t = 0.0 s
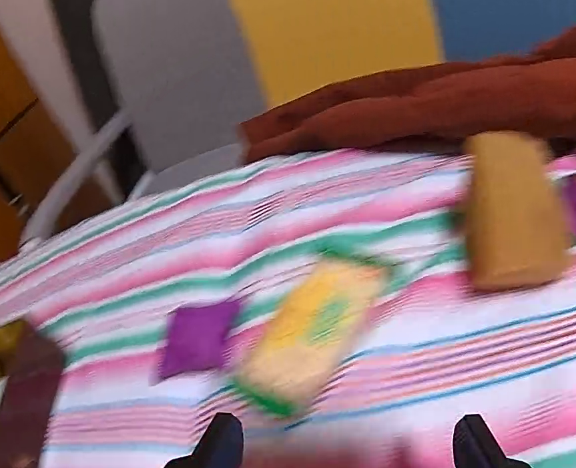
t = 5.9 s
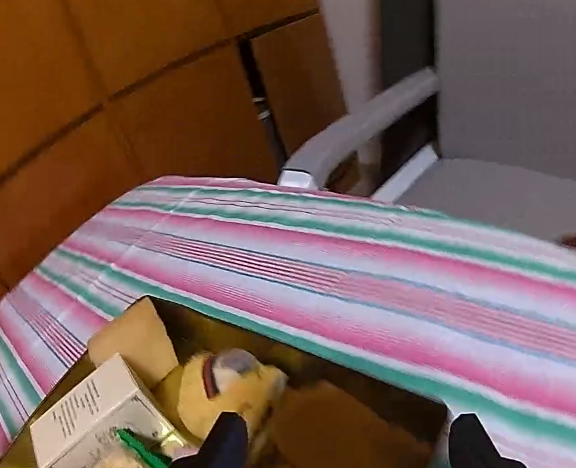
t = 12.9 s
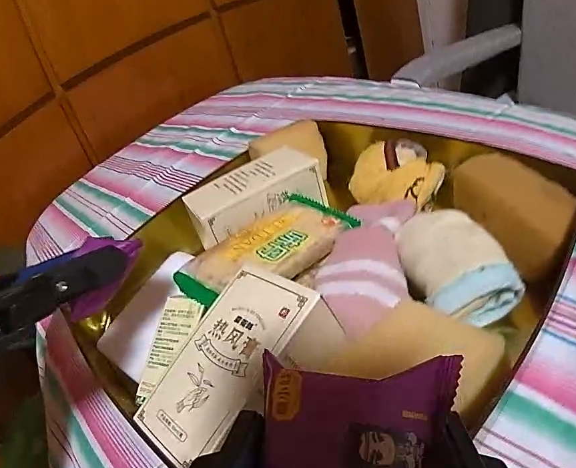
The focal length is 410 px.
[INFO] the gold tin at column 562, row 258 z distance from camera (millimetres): 180
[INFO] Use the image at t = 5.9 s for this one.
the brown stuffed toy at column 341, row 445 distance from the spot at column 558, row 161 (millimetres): 757
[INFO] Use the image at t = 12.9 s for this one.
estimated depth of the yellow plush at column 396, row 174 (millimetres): 282
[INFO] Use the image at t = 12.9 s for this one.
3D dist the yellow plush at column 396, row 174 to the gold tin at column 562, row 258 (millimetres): 133
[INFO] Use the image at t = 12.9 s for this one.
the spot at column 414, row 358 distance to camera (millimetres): 158
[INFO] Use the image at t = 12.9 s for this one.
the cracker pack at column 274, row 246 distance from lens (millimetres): 239
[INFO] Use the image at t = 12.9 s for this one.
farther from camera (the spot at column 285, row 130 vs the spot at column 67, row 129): spot at column 67, row 129
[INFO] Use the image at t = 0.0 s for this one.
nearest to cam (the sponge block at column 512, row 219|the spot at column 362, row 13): sponge block at column 512, row 219
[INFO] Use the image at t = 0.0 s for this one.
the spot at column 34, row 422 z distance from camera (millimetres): 253
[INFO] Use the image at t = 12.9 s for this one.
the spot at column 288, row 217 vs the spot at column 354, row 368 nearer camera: spot at column 354, row 368
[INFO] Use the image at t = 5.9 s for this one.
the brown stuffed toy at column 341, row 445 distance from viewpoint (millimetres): 168
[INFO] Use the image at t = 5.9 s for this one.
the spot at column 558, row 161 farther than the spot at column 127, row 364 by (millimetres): 396
